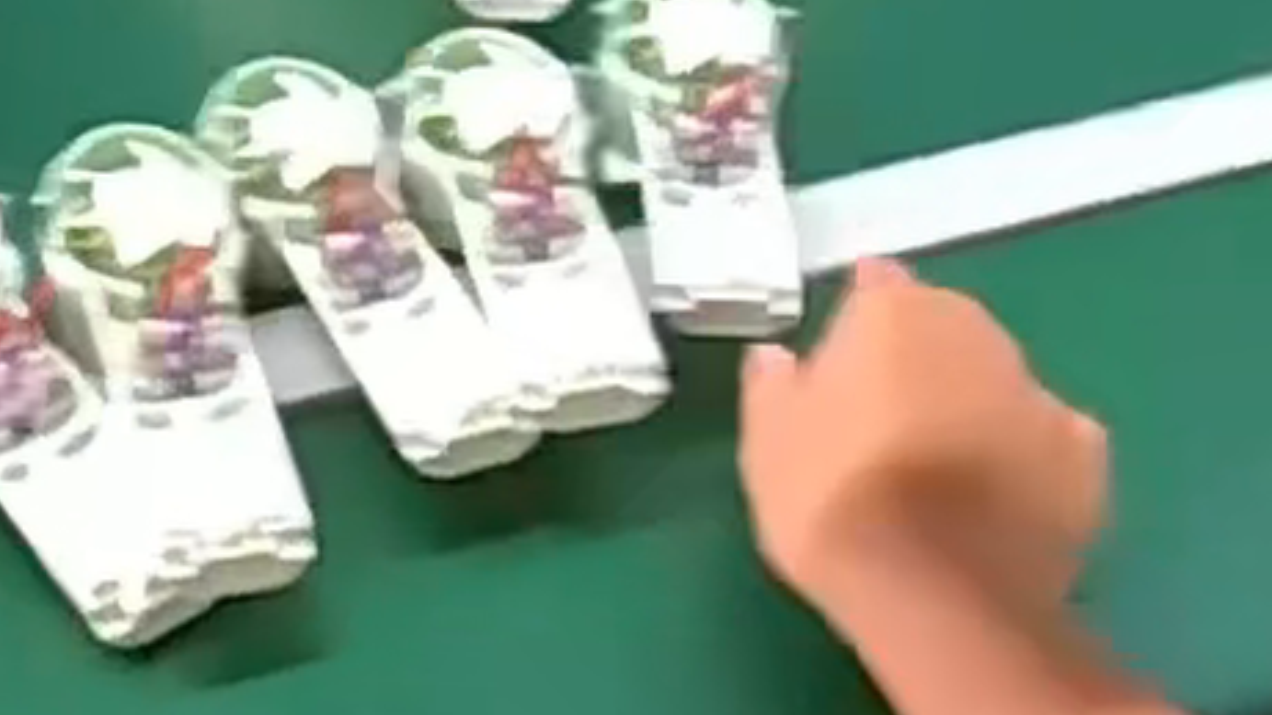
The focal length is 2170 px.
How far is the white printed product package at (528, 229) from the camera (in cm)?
68.3
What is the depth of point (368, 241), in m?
0.67
